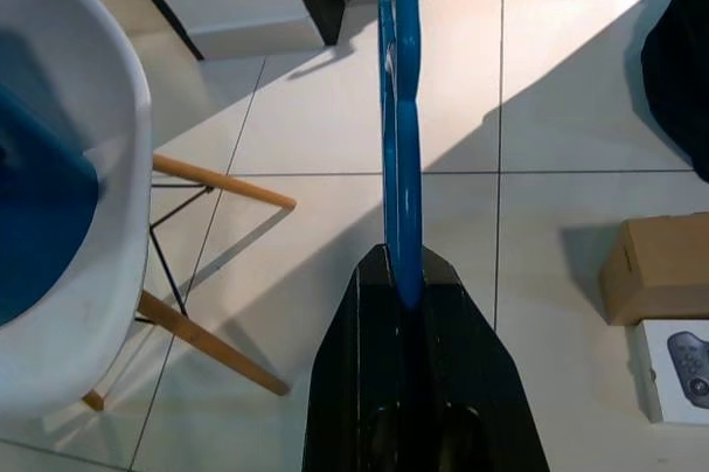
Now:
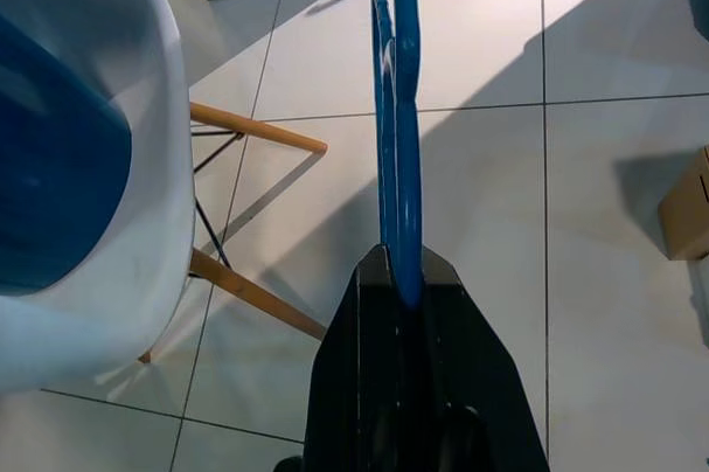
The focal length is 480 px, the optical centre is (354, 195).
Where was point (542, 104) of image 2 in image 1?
[497, 173]
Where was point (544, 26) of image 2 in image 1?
[502, 101]
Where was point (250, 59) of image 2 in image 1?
[231, 116]
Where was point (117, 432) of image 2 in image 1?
out of view
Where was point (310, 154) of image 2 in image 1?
[279, 209]
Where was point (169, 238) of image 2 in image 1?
[121, 283]
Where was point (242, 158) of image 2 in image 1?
[214, 211]
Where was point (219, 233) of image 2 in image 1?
[183, 282]
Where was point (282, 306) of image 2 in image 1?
[236, 357]
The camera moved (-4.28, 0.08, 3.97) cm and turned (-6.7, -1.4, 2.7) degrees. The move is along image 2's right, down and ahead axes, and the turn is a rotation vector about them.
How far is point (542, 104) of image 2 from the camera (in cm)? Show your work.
Match in image 1: (497, 173)
Lens distortion: small
With the camera's turn undone = (497, 173) rotated by (6.7, 1.4, -2.7) degrees = (509, 109)
Shift in x = 509 - 542 = -33 px
Pixels from centre = 509 - 354 = 155 px
Depth = (focal length * move right - pixels from centre * move ahead) / shift = (480 * (-4.28) - 155 * 3.97) / (-33) = (-2054.4 - 615.35) / (-33) = -2669.75 / (-33) = 80.9 cm
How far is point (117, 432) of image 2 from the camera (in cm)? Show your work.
Match in image 1: out of view, so can't triangulate
Depth by eye ~ 86.0 cm
